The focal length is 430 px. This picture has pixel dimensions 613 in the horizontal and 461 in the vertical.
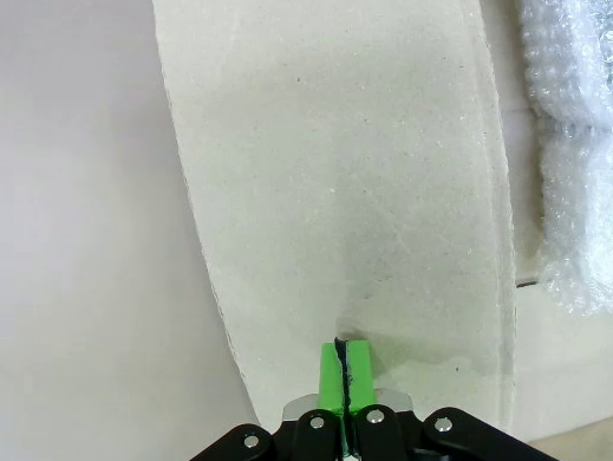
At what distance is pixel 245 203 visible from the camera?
143mm

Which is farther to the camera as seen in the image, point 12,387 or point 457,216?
point 12,387

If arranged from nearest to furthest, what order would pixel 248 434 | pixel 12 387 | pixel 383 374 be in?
1. pixel 248 434
2. pixel 383 374
3. pixel 12 387

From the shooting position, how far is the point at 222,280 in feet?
0.502

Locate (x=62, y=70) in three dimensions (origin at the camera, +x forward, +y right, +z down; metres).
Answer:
(0.210, -0.143, -0.095)

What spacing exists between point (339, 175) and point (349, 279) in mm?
36

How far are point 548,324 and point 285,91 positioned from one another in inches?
7.86

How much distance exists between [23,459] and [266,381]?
0.335 meters

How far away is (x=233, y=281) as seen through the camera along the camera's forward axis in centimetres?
15.2

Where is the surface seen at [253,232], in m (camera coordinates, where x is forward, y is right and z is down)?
(0.145, -0.018, 0.001)

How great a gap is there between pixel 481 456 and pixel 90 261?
9.24 inches

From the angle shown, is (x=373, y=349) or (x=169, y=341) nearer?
(x=373, y=349)

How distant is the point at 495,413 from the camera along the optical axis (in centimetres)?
15.1

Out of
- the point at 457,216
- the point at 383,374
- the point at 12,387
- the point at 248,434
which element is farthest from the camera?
the point at 12,387

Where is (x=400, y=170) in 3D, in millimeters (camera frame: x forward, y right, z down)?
(131, 30, -19)

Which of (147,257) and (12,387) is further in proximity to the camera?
(12,387)

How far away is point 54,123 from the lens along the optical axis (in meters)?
0.218

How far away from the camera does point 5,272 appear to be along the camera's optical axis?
249mm

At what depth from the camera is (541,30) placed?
0.166 metres

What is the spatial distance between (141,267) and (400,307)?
159 mm

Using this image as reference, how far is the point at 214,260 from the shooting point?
151mm

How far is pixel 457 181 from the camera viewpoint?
0.129 metres
